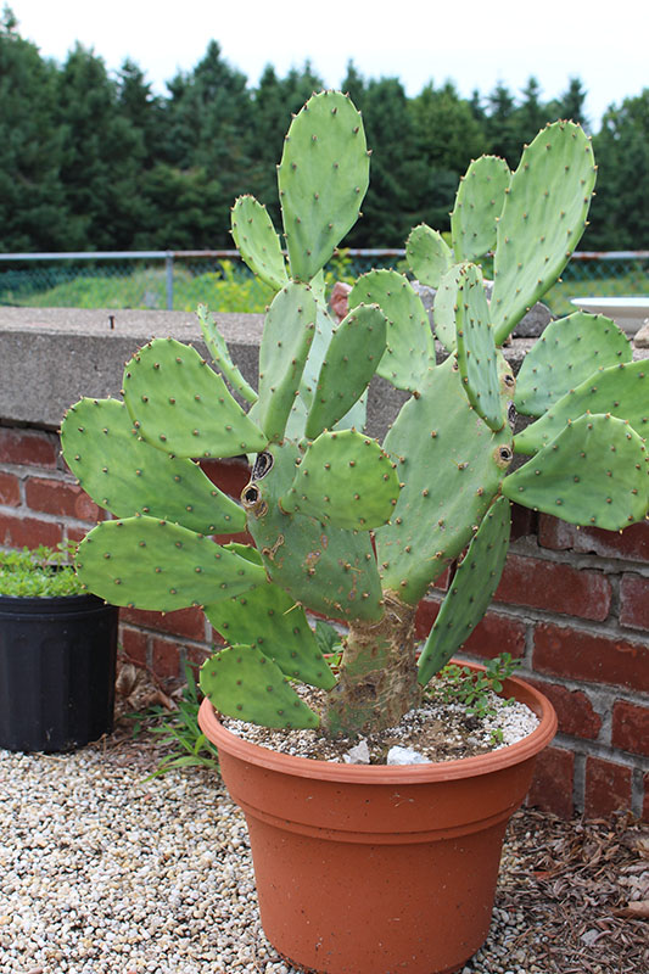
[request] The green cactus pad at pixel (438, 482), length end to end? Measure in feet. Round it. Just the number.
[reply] 1
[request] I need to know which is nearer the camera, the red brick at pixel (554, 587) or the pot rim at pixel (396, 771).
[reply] pot rim
